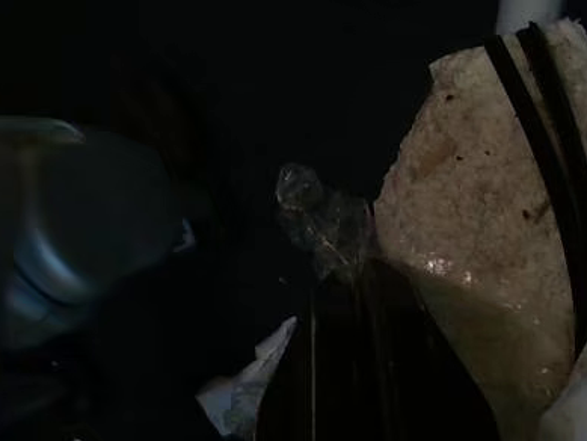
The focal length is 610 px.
Out of the spot at (566, 191) and the spot at (177, 428), which is closer in?

spot at (566, 191)

Out of the spot at (454, 186) and the spot at (98, 278), which is closer in?

spot at (454, 186)

Out of the spot at (32, 307) and the spot at (212, 74), which is closer in?

spot at (32, 307)

How far apart, point to point, are the spot at (454, 186) and the spot at (32, 307) (inches)? Round it.

8

